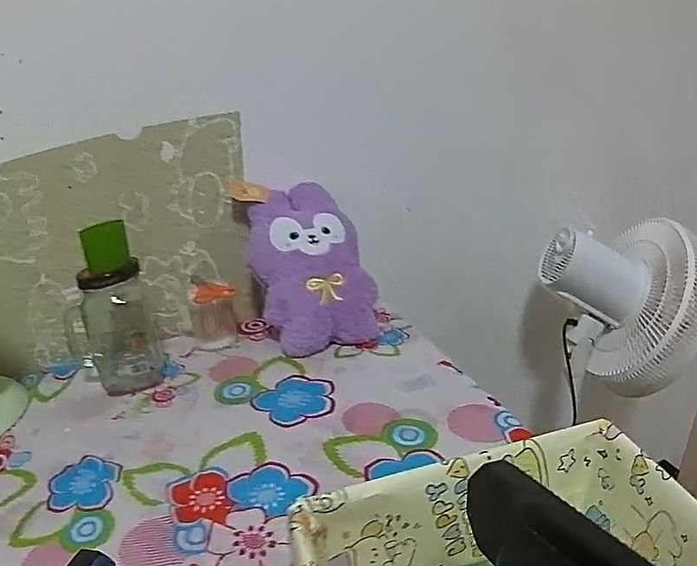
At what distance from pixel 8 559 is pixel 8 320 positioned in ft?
1.267

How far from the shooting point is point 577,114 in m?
0.826

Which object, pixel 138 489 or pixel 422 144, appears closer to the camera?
pixel 138 489

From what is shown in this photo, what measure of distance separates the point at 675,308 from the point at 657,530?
0.512m

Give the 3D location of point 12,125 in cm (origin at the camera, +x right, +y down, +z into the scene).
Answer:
(-40.5, -21.9, 55.4)

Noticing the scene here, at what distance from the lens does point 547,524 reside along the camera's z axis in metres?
0.074

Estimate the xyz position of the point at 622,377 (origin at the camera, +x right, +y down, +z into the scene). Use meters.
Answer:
(0.401, 0.121, 0.703)

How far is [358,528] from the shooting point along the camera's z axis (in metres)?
0.246

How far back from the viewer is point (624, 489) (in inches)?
10.12

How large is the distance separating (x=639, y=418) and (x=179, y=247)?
1078 mm

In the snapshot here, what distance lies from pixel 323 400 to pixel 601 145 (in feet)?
2.264

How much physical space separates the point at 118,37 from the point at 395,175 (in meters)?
0.418

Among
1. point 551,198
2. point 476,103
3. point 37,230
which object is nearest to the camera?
point 37,230

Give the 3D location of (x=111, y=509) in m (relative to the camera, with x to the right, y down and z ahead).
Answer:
(-0.194, 0.175, 0.374)

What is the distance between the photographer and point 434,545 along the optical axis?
10.33 inches

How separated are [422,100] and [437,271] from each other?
261 mm

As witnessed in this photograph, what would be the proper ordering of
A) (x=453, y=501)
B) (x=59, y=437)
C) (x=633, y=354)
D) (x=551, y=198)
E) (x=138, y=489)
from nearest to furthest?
(x=453, y=501) → (x=138, y=489) → (x=59, y=437) → (x=633, y=354) → (x=551, y=198)

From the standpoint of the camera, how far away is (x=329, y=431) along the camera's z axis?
46.2 centimetres

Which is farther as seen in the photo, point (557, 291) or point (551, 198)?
point (551, 198)

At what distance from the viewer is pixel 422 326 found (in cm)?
83.9

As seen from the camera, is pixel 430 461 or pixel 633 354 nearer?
pixel 430 461

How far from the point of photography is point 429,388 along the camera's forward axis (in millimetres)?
523

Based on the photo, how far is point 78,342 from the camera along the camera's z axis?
657 mm
